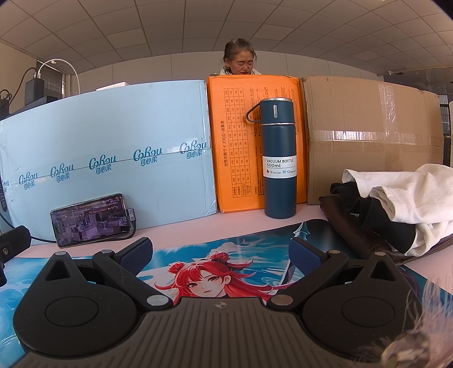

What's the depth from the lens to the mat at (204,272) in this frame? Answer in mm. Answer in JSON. {"answer_mm": 246}
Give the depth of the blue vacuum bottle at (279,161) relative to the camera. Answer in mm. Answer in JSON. {"answer_mm": 360}
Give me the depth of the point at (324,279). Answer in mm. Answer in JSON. {"answer_mm": 63}
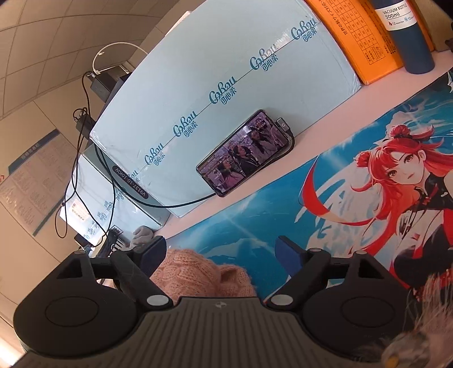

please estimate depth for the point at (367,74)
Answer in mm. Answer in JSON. {"answer_mm": 257}
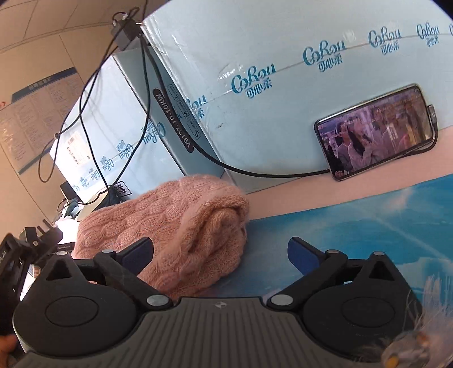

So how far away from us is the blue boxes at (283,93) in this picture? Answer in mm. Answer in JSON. {"answer_mm": 211}
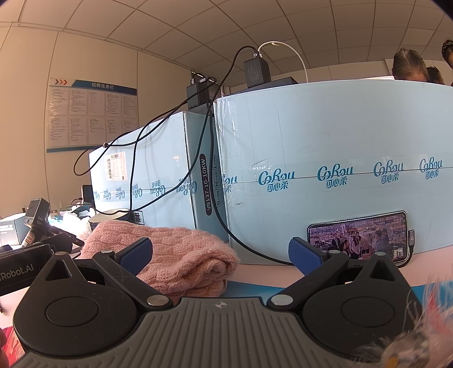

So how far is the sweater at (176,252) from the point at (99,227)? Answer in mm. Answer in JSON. {"answer_mm": 126}
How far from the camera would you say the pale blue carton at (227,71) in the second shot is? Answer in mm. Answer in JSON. {"answer_mm": 294}
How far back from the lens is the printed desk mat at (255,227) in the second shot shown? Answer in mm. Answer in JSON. {"answer_mm": 257}
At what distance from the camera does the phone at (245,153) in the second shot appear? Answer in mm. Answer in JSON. {"answer_mm": 349}
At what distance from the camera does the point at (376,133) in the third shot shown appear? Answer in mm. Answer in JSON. {"answer_mm": 190}
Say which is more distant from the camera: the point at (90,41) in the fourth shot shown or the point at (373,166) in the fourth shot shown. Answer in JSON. {"answer": "point at (90,41) in the fourth shot shown"}
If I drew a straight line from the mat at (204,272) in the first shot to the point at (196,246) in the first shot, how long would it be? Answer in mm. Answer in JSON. {"answer_mm": 70}
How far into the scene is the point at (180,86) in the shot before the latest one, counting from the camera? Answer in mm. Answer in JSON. {"answer_mm": 233}
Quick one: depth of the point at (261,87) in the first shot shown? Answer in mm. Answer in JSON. {"answer_mm": 394}
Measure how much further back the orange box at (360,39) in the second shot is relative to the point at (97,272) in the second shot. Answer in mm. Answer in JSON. {"answer_mm": 143}
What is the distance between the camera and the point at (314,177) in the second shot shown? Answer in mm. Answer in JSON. {"answer_mm": 239}
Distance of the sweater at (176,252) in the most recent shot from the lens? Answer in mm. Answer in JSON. {"answer_mm": 250}
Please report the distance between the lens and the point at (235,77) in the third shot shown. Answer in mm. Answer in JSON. {"answer_mm": 214}
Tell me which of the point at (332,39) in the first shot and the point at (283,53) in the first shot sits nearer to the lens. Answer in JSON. {"answer": "point at (332,39) in the first shot"}
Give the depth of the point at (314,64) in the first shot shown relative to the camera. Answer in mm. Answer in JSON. {"answer_mm": 3710}
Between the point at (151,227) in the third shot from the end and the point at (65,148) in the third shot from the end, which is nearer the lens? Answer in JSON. {"answer": "point at (151,227) in the third shot from the end"}
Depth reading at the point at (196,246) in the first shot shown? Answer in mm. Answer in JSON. {"answer_mm": 312}
